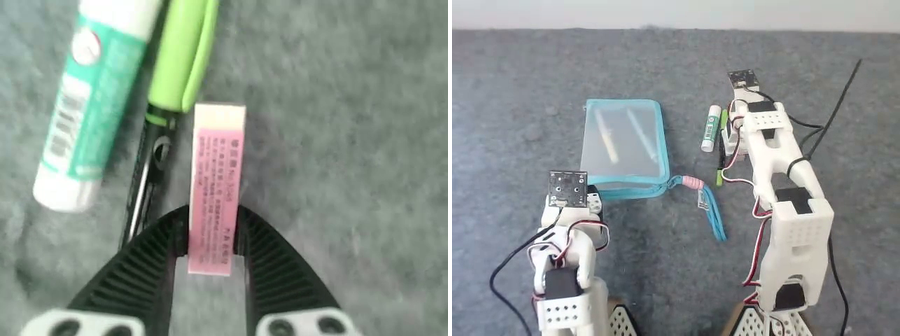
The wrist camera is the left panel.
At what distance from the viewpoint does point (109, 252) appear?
12.8 cm

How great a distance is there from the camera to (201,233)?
0.368 feet

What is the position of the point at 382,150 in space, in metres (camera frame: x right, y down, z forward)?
(0.056, -0.006, 0.116)

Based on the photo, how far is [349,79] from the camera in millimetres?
109

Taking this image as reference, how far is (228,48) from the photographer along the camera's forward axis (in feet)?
0.350

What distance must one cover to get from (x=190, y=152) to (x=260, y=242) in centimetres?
4.1

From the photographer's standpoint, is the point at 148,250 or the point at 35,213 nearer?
the point at 148,250

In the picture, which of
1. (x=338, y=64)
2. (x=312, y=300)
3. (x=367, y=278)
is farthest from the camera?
(x=367, y=278)

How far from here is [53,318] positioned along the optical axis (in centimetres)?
7.3

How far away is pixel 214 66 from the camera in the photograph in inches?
4.26

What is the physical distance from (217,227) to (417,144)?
79 millimetres

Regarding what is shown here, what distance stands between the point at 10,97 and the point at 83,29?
45 mm

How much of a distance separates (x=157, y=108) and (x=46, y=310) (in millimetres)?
105

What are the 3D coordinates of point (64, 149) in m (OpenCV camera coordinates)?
(-0.051, -0.006, 0.097)

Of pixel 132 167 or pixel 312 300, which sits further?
pixel 132 167

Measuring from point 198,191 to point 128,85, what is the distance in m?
0.040

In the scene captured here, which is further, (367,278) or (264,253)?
(367,278)

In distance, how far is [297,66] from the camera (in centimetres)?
10.8

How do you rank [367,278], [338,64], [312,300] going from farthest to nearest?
1. [367,278]
2. [338,64]
3. [312,300]

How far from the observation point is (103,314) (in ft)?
0.251

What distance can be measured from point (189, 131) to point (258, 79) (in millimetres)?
31

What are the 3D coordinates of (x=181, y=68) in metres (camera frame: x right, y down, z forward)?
(-0.015, -0.031, 0.097)

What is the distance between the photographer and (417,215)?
0.403ft
